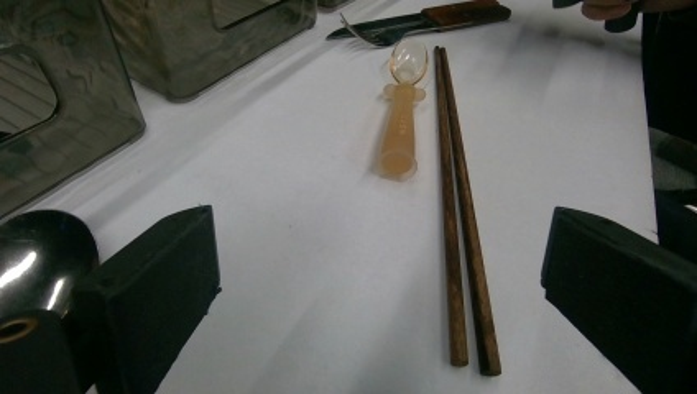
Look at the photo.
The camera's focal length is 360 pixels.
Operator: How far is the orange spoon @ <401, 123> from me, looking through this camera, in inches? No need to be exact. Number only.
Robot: 8
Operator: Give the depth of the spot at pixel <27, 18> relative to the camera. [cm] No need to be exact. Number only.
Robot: 12
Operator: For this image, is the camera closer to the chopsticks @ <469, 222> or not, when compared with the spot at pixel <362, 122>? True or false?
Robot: True
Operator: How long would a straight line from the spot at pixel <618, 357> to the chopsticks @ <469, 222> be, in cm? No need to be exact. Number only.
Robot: 11
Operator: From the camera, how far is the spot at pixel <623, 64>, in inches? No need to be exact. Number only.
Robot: 13
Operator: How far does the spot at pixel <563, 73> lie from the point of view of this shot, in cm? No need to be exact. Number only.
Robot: 30
